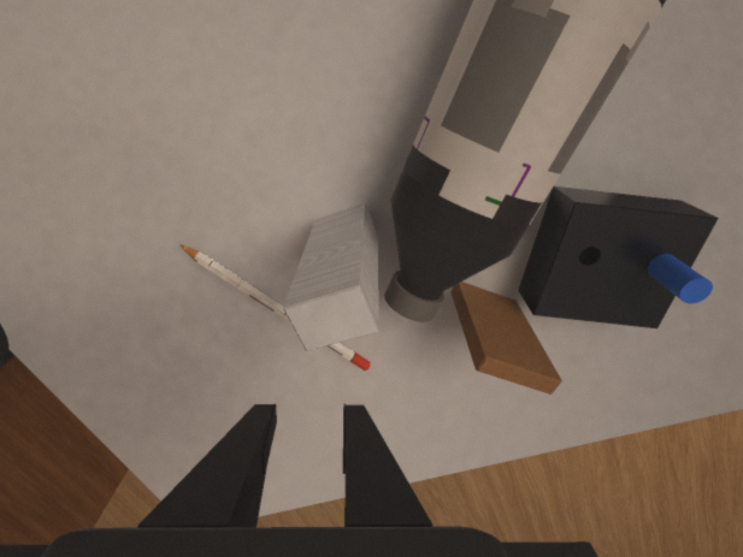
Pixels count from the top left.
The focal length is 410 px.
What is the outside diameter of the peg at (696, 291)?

~14mm.

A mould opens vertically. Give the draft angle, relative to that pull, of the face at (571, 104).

~72 deg.

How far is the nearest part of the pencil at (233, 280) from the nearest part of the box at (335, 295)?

~50mm.

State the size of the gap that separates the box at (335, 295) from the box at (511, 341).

~58mm.

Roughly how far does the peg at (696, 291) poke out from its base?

~26mm.

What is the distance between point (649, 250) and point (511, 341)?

~86mm.

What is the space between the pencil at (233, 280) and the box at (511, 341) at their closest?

~76mm.

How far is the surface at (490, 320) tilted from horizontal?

~90 deg.

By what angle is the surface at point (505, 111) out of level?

~19 deg.

